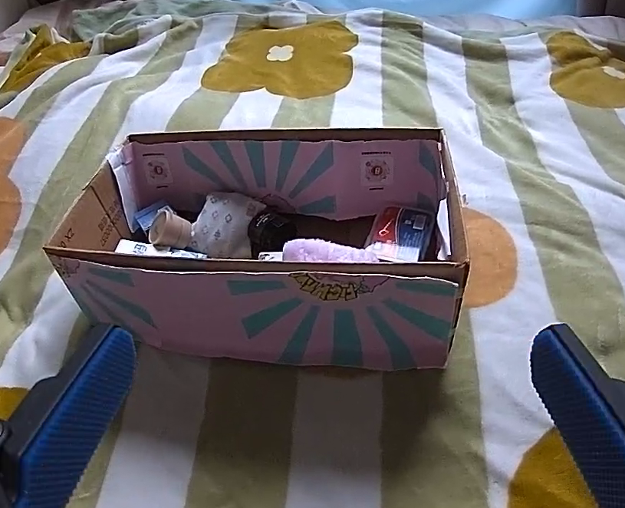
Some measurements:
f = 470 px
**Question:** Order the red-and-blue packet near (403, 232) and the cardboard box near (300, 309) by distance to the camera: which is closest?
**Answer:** The cardboard box.

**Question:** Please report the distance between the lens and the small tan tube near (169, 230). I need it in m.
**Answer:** 0.411m.

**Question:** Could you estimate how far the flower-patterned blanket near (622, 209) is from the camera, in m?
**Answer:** 0.410m.

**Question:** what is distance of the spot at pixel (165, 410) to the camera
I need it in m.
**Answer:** 0.350m.

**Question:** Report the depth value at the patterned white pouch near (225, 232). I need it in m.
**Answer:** 0.428m.

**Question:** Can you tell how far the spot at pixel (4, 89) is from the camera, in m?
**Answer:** 0.643m.

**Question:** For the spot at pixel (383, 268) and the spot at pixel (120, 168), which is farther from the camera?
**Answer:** The spot at pixel (120, 168).

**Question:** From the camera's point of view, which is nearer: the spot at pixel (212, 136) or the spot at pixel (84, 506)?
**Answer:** The spot at pixel (84, 506).

